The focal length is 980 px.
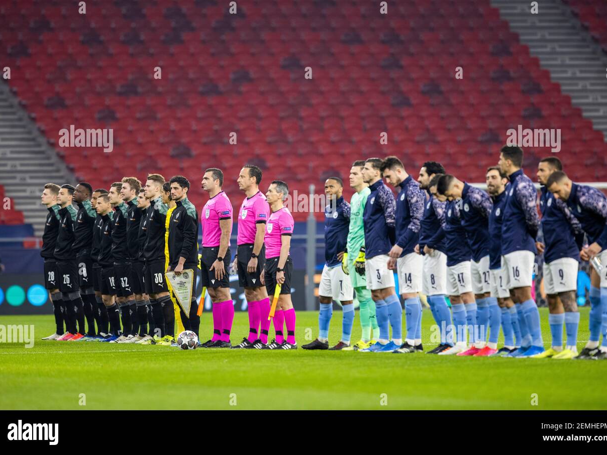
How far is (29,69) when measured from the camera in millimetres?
28623

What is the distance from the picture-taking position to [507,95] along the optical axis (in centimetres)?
2908

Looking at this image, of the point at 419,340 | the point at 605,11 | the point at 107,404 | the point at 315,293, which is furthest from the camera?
the point at 605,11

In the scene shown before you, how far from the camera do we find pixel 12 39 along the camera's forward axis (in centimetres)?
2910

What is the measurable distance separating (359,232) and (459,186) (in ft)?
5.00

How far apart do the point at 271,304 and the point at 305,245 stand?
9.35m

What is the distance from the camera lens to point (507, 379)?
8537 millimetres

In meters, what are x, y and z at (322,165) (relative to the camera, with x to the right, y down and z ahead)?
(0.51, -1.67, 26.75)

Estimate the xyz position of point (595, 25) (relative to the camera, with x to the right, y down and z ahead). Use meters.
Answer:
(9.15, -6.33, 30.79)

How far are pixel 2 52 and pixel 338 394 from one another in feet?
78.4

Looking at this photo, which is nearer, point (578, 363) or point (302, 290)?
point (578, 363)

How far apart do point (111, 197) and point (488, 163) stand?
1490 cm

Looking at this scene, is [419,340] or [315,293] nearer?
[419,340]

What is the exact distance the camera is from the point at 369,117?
1111 inches

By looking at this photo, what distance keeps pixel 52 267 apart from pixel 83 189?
4.32ft

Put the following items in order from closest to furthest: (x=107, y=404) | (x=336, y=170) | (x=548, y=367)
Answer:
(x=107, y=404), (x=548, y=367), (x=336, y=170)

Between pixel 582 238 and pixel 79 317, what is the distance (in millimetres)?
8209

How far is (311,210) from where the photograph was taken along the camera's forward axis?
21.8 metres

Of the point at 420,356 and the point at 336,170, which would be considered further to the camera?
the point at 336,170

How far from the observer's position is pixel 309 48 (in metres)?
29.7

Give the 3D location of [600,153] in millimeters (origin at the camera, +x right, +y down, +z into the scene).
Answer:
(8355, -2073, 27641)

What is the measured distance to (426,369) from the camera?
9.40 metres

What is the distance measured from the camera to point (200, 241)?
21826 mm
